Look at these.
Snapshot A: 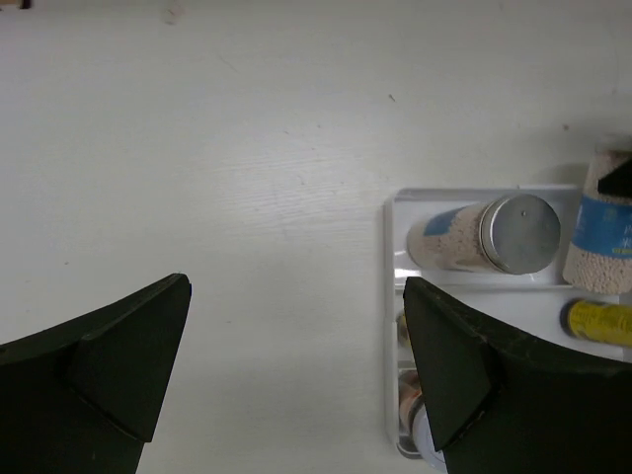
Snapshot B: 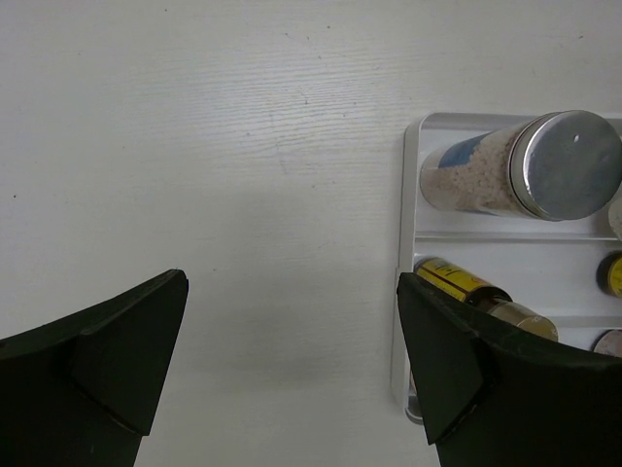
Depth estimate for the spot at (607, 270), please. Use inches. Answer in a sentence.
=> Along the camera's viewing axis, the spot at (607, 270) is 14.3 in out.
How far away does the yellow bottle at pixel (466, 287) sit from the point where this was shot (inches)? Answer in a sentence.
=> The yellow bottle at pixel (466, 287) is at a depth of 10.4 in.
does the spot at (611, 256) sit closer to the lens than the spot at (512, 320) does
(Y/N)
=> N
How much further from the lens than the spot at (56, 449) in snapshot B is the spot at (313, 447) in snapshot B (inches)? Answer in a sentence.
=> The camera's distance to the spot at (313, 447) in snapshot B is greater than its distance to the spot at (56, 449) in snapshot B by 11.7 in.
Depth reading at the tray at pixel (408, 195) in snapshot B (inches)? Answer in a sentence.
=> From where the picture was taken, the tray at pixel (408, 195) in snapshot B is about 13.1 in away.
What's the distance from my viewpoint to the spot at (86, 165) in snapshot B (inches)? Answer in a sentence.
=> The z-distance from the camera to the spot at (86, 165) in snapshot B is 13.0 in.
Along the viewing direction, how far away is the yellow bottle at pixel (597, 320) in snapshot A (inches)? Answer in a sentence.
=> Measured from the camera, the yellow bottle at pixel (597, 320) in snapshot A is 14.6 in away.
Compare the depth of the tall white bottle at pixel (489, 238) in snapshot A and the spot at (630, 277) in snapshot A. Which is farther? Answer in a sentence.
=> In terms of distance to the camera, between the tall white bottle at pixel (489, 238) in snapshot A and the spot at (630, 277) in snapshot A the larger belongs to the spot at (630, 277) in snapshot A.
